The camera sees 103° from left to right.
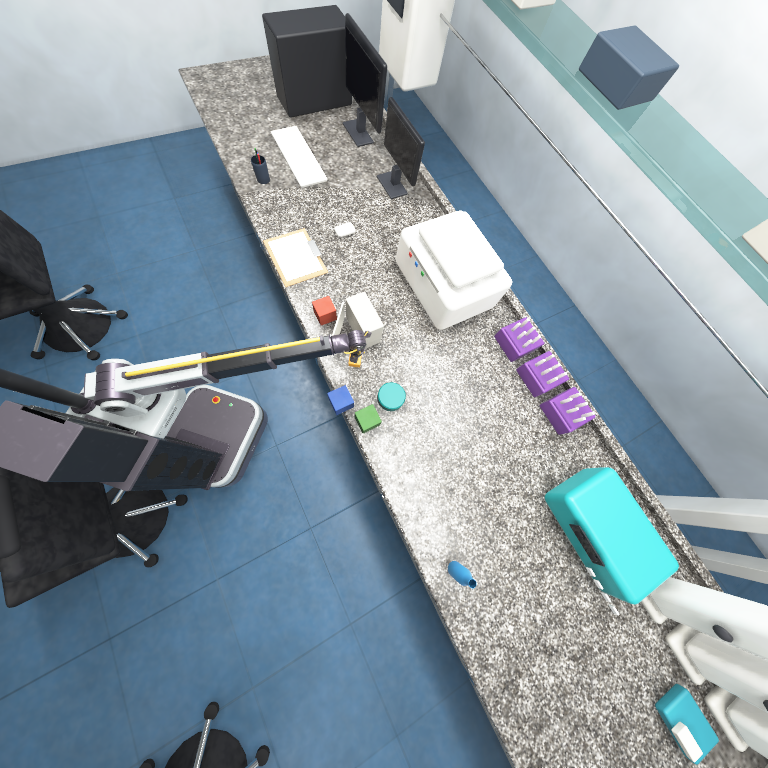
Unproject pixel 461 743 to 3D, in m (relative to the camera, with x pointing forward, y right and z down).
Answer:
(1.714, 0.441, 2.046)

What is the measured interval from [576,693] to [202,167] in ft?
14.22

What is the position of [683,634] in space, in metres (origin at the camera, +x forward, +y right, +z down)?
(1.222, 1.215, 1.016)

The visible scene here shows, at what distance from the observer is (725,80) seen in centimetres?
152.5

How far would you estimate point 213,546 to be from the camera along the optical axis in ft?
6.16

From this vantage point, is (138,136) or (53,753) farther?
(138,136)

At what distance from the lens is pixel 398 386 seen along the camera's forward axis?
1.41 m

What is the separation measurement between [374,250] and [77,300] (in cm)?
219.9

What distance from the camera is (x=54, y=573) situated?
132.9 centimetres

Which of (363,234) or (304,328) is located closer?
(304,328)

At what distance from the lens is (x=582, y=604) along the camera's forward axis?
1251 mm

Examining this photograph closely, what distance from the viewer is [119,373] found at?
1.06 meters

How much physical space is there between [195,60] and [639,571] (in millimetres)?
4514

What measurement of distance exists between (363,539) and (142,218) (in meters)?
3.14

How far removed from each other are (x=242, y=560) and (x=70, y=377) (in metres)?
1.75

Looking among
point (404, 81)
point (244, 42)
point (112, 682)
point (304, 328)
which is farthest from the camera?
point (244, 42)

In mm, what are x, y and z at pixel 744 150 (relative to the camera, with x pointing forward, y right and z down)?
(1562, 1869, -1210)

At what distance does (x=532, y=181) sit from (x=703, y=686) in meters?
3.33

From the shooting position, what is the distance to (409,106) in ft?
11.13

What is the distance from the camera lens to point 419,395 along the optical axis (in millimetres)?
1457

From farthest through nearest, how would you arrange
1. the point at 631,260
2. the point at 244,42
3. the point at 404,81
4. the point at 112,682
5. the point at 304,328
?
the point at 244,42 → the point at 631,260 → the point at 404,81 → the point at 112,682 → the point at 304,328

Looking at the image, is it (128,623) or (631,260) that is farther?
(631,260)

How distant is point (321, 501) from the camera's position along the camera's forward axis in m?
2.03
